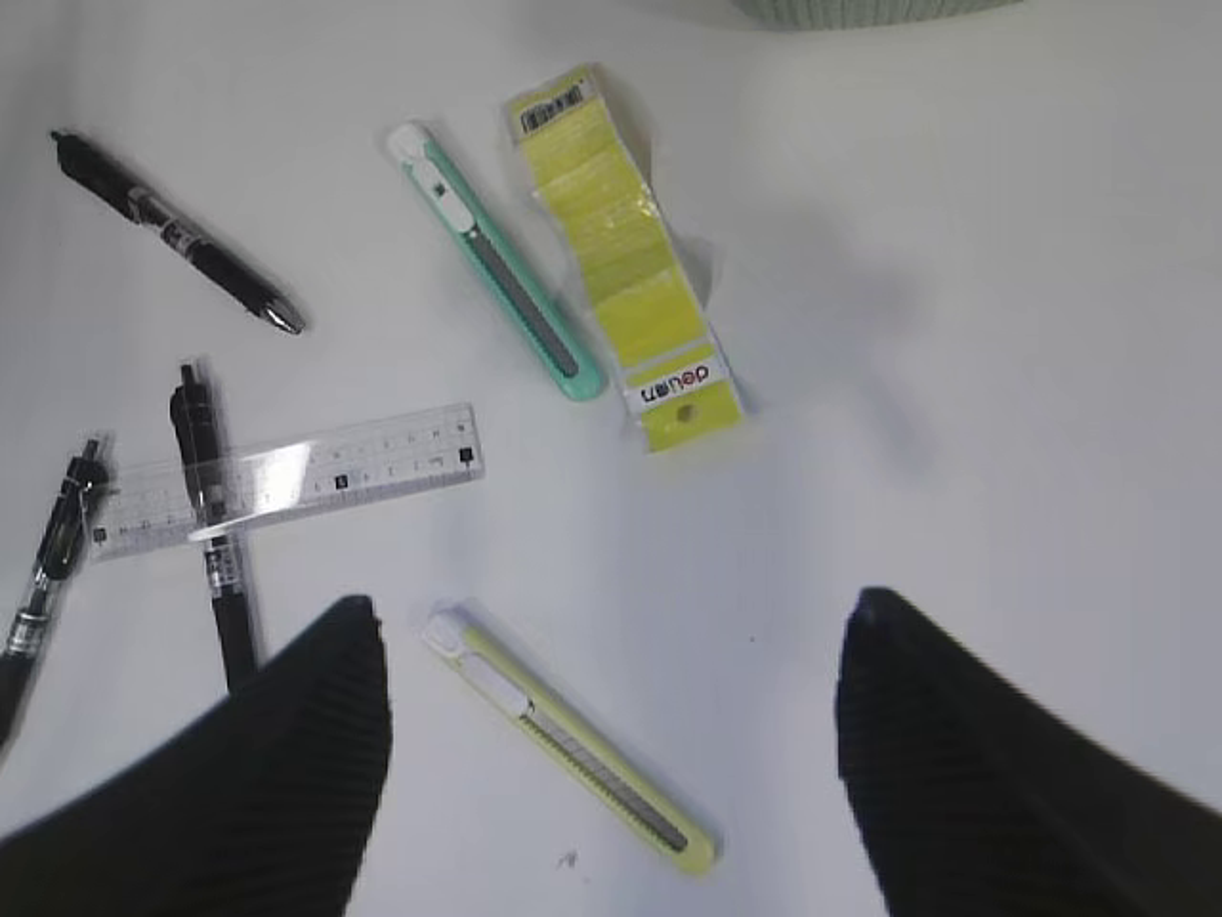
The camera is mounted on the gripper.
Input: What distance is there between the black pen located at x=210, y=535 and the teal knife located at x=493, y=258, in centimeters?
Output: ~15.6 cm
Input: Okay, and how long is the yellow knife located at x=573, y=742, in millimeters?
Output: ~129 mm
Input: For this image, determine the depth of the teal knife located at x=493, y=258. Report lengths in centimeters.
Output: ~35.0 cm
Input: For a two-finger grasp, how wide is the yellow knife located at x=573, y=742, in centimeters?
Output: ~1.7 cm
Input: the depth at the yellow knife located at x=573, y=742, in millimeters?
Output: ~331 mm
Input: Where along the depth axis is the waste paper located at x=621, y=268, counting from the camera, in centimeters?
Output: ~33.7 cm
